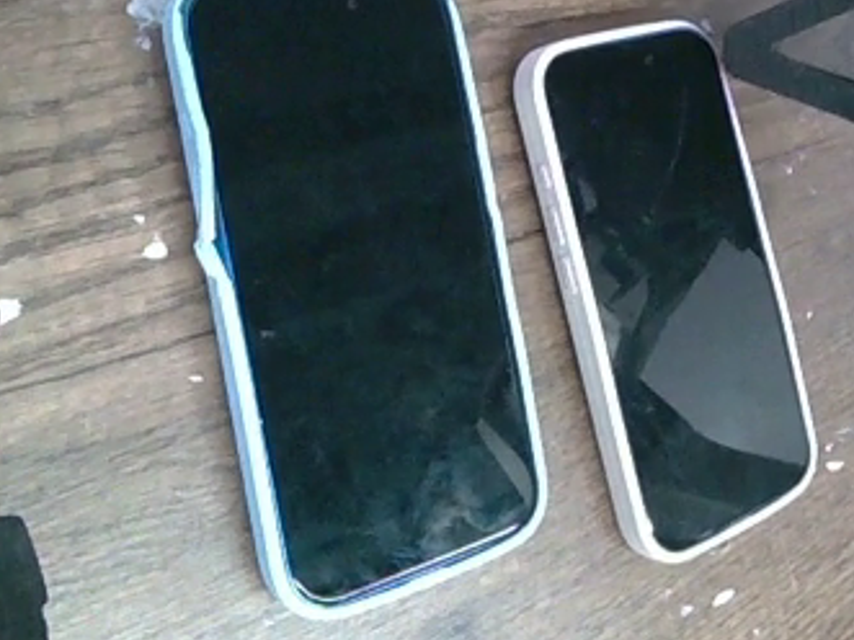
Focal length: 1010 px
With a left-right mirroring error, which side of the gripper would the phone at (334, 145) show up on in the camera image, left or right? right
For the part of the white case at (192, 120) to be kept by the crop, which half of the frame should be trimmed off, left or right? right
